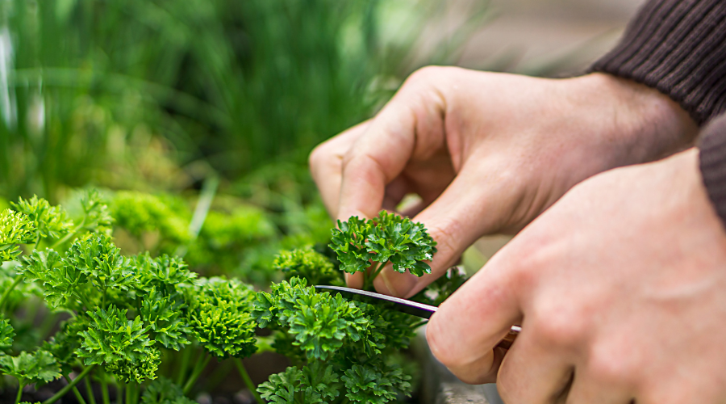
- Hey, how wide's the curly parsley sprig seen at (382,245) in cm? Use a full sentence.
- The width of the curly parsley sprig seen at (382,245) is 4.4 centimetres.
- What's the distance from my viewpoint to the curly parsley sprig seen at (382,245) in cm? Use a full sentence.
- The curly parsley sprig seen at (382,245) has a depth from the camera of 23.6 centimetres.
